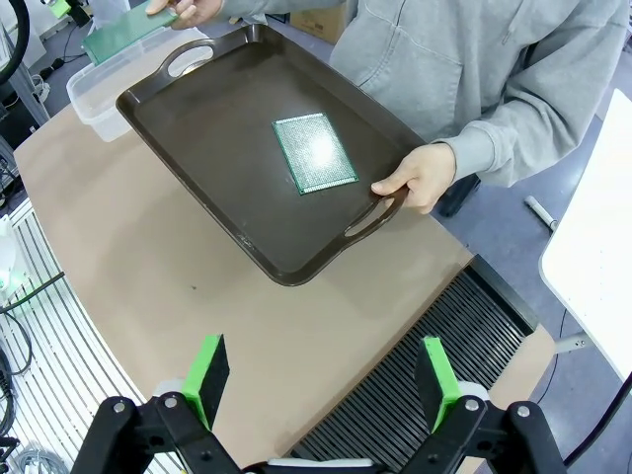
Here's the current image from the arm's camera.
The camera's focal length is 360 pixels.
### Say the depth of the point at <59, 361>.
0.607 metres

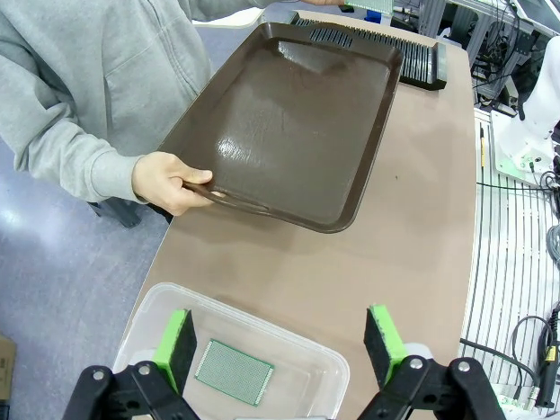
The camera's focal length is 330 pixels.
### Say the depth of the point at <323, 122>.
0.507 metres

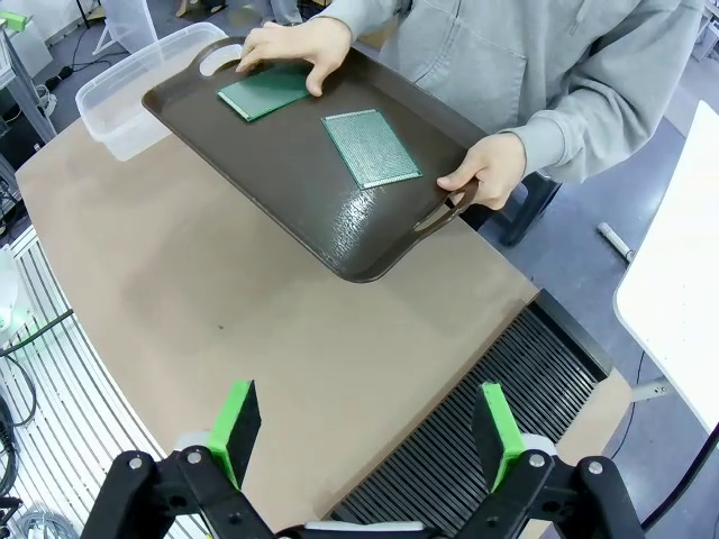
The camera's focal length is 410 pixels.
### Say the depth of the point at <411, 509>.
0.475 metres

